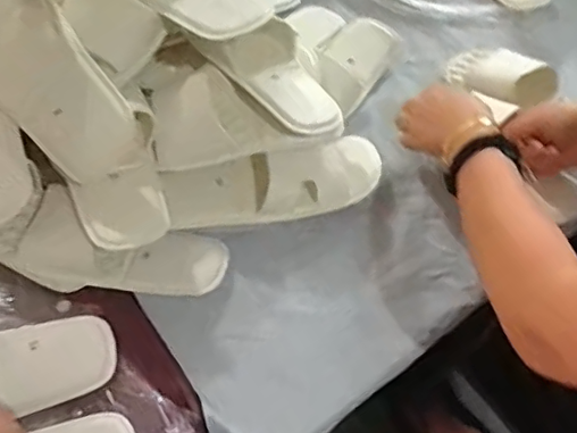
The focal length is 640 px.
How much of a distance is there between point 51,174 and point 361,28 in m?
0.422

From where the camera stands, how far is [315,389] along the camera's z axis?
0.598 m

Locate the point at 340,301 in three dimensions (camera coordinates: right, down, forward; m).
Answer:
(0.051, 0.084, 0.628)

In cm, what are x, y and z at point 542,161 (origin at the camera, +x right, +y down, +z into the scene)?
(27.6, -5.9, 67.7)

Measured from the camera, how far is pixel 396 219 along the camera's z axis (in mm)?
683

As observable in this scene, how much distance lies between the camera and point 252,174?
2.167ft

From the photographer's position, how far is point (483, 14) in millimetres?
893

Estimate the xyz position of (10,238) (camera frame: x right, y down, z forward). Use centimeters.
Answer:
(-26.6, 2.1, 62.9)

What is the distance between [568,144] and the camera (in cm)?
66.0

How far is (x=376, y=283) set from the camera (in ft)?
2.126

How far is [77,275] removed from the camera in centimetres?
62.8

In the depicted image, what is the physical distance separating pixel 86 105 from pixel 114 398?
0.273m

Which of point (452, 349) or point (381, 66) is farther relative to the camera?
point (452, 349)

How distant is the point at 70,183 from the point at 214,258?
15.3cm

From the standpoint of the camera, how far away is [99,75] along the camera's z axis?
0.622 meters

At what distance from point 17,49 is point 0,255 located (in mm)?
200

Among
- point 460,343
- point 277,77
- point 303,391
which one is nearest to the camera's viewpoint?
point 303,391

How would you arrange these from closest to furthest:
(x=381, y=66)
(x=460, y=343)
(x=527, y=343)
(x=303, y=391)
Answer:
(x=527, y=343) < (x=303, y=391) < (x=381, y=66) < (x=460, y=343)

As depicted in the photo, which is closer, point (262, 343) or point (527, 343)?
point (527, 343)

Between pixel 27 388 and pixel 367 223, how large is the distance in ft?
1.165

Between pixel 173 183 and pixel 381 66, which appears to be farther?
pixel 381 66

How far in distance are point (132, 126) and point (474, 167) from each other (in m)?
0.330

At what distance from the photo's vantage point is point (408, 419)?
1.075 m
